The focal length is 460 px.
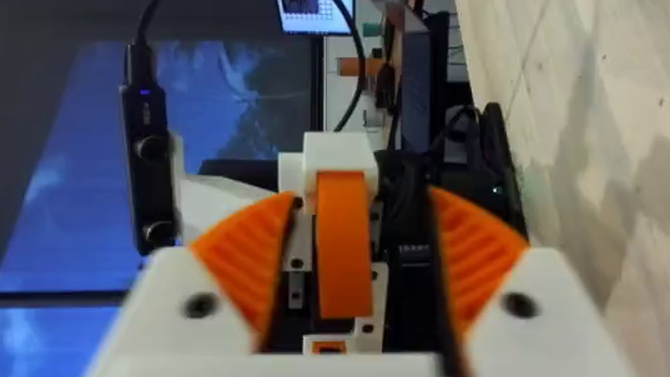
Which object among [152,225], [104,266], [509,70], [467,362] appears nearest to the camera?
[467,362]

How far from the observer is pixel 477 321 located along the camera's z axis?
11.3cm

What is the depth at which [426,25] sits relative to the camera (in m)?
0.737

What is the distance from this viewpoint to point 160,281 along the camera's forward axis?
5.02 inches

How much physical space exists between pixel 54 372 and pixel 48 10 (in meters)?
1.914

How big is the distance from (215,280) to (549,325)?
87 mm

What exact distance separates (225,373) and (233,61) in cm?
260.9

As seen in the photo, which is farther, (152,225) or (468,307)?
(152,225)

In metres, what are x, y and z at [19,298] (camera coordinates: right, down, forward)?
(-1.574, 0.552, 2.323)

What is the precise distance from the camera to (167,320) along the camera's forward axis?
0.115m

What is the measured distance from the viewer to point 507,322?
0.366 feet

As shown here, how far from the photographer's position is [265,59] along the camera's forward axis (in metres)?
2.537

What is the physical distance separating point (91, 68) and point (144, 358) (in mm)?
2791

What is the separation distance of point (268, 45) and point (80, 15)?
1.047 metres

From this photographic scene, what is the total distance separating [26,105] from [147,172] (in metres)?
2.659

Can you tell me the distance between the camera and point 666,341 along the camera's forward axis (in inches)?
8.97

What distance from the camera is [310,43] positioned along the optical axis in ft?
8.327

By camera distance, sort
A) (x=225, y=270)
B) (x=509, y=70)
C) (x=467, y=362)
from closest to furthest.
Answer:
(x=467, y=362), (x=225, y=270), (x=509, y=70)

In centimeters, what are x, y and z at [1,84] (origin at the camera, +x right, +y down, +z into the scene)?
(-178.8, -56.1, 248.9)

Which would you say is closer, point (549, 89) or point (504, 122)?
point (549, 89)

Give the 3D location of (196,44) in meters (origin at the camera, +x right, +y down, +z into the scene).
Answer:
(-0.773, -0.807, 2.563)

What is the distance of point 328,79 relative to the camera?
8.075ft

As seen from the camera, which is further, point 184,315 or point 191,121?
point 191,121
